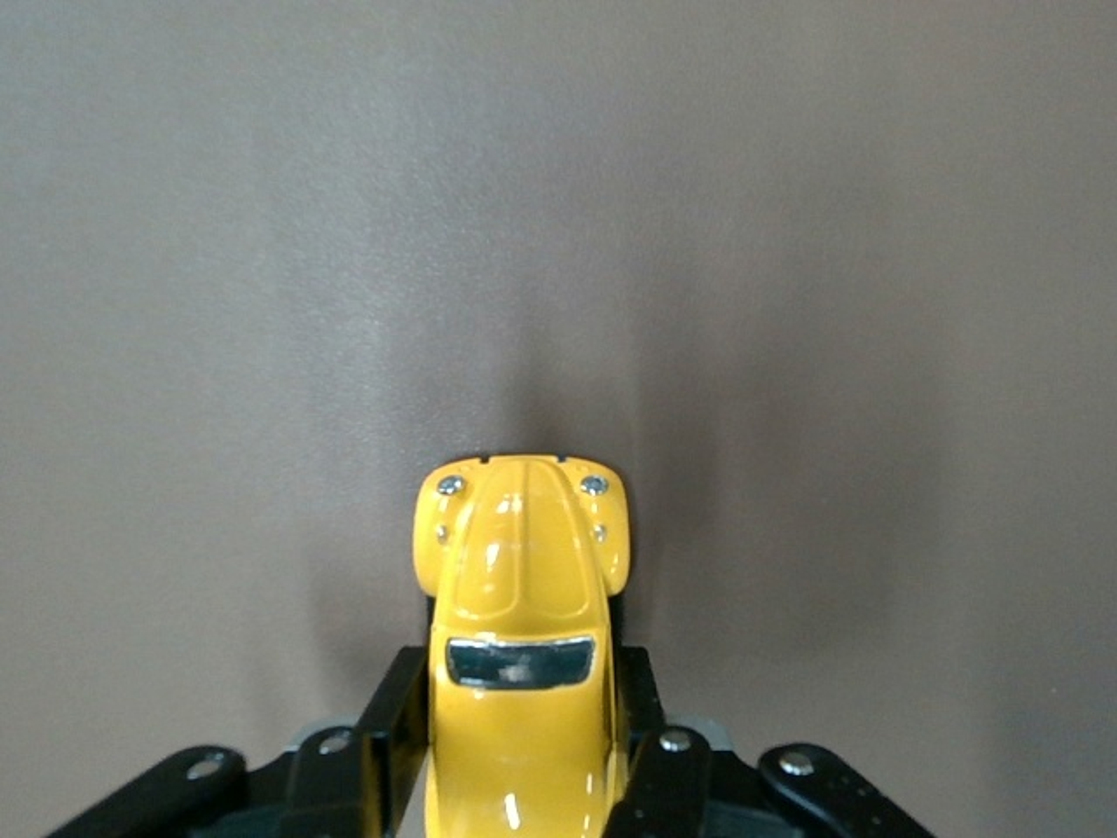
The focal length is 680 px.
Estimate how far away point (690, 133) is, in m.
0.15
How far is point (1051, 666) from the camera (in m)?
0.17
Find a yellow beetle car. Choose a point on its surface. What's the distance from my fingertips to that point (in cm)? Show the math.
Where the fingertips would meet: pixel (521, 682), depth ≈ 16.4 cm
Yellow beetle car: pixel (520, 536), depth ≈ 13.5 cm
Forward = object depth - fingertip depth = 13.5 - 16.4 = -2.9 cm
Right of the fingertips ≈ 0.2 cm
Down from the fingertips ≈ -4.0 cm
Total distance = √(forward² + right² + down²) = √((-2.9)² + 0.2² + (-4.0)²) = 4.9 cm
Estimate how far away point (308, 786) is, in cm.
10.1
